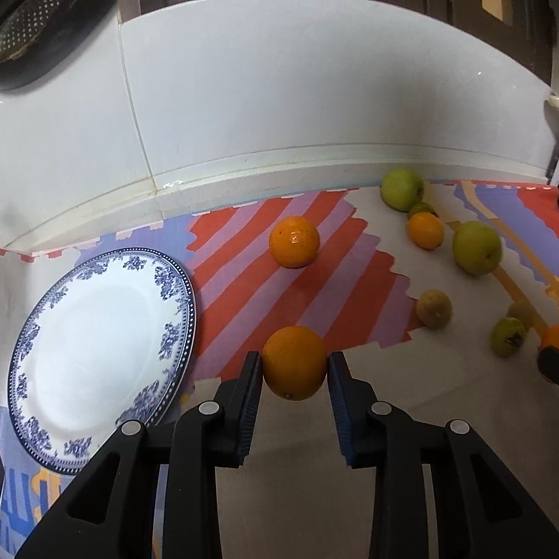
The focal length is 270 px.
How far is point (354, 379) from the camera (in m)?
0.095
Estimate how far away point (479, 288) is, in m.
0.194
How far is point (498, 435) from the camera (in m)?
0.112
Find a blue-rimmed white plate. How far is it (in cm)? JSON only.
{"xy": [100, 357], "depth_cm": 15.9}
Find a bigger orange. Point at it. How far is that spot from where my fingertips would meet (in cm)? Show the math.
Where the fingertips would meet: pixel (294, 361), depth ≈ 13.1 cm
Bigger orange: pixel (293, 237), depth ≈ 19.7 cm
Forward = object depth − fingertip depth = 19.7 − 13.1 = 6.6 cm
Right of the fingertips ≈ 0.0 cm
Down from the fingertips ≈ -7.6 cm
Distance = √(forward² + right² + down²) = √(6.6² + 0.0² + (-7.6)²) = 10.1 cm
